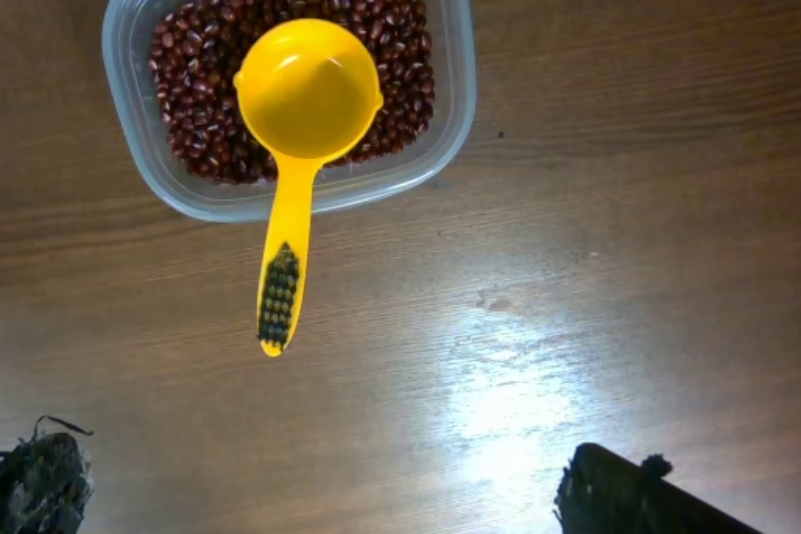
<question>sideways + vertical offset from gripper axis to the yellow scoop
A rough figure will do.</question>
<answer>1 cm left, 6 cm up</answer>
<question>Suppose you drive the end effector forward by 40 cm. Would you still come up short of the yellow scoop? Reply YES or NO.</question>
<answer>NO</answer>
